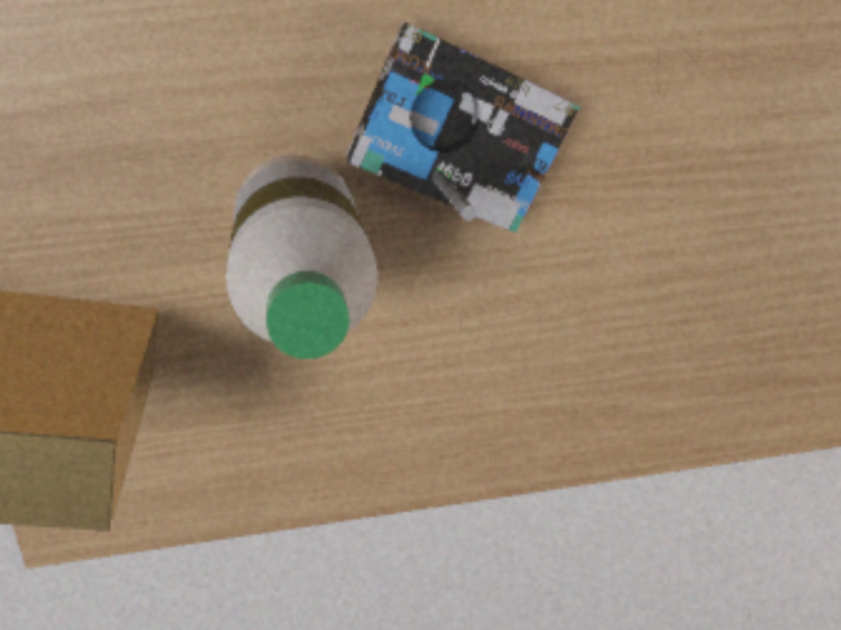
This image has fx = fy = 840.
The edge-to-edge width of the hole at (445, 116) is 3.5 cm.
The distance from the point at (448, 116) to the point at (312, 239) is 13.9 cm.
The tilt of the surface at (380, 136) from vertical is 89°.
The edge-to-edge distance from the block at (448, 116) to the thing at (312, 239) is 1.0 cm.
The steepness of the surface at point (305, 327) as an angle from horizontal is 0°.
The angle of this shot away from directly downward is 24°.
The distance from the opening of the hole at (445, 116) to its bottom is 1.5 cm.
